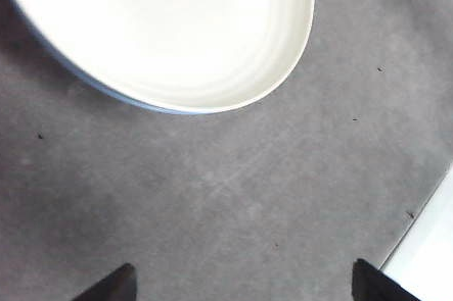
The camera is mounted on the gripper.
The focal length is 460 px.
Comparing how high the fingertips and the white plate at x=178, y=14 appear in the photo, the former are lower.
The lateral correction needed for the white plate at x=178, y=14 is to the left.
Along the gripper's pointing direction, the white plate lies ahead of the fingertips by 25.5 cm.
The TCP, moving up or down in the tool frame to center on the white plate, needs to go 5.4 cm up.
